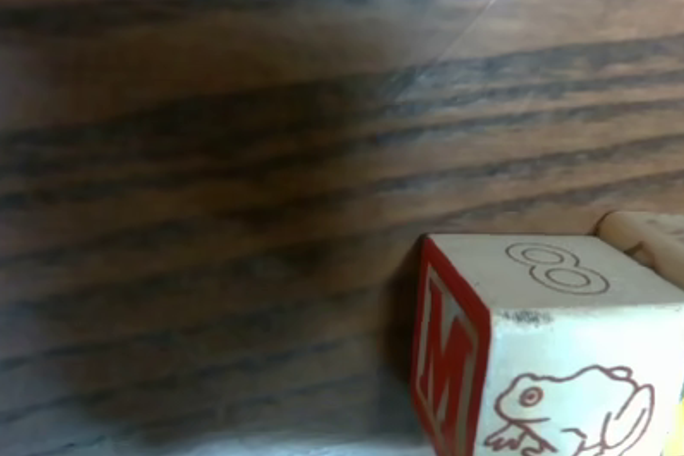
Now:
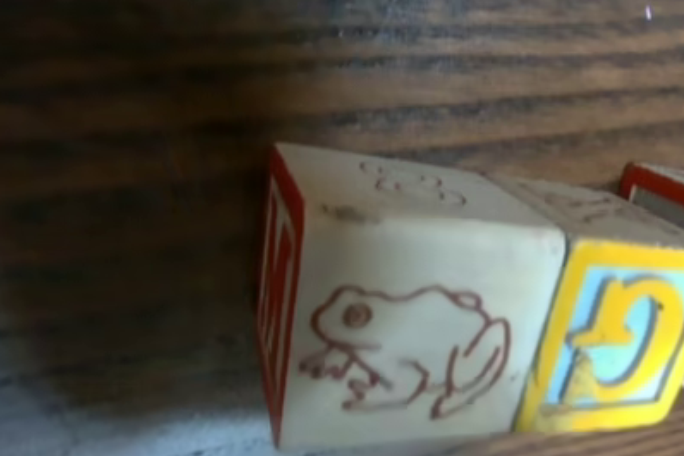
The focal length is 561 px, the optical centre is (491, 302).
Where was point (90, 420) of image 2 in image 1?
[273, 443]
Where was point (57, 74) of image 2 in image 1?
[271, 150]
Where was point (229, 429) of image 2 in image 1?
[383, 449]
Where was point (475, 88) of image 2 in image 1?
[609, 134]
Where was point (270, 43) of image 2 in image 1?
[439, 109]
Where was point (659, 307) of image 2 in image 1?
out of view
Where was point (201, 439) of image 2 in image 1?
out of view
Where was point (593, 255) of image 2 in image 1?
out of view
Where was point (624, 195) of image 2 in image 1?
out of view
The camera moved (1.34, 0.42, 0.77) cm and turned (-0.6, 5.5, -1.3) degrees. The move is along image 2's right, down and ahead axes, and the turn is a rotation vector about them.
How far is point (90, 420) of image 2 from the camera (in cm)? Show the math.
Match in image 1: (273, 443)
Lens distortion: small
With the camera's turn undone = (273, 443) rotated by (0.6, -5.5, 1.3) degrees = (206, 437)
Parallax in x = 206 - 90 = 116 px
Pixels from centre = 206 - 491 = -285 px
Depth = (focal length * move right - pixels from centre * move ahead) / parallax = (561 * 1.34 - (-285) * 0.77) / 116 = (751.74 - (-219.45)) / 116 = 971.19 / 116 = 8.4 cm
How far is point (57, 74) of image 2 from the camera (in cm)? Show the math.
Match in image 1: (271, 150)
Lens distortion: small
With the camera's turn undone = (271, 150) rotated by (0.6, -5.5, 1.3) degrees = (209, 131)
Parallax in x = 209 - 57 = 152 px
Pixels from centre = 209 - 491 = -282 px
Depth = (focal length * move right - pixels from centre * move ahead) / parallax = (561 * 1.34 - (-282) * 0.77) / 152 = (751.74 - (-217.14)) / 152 = 968.88 / 152 = 6.4 cm
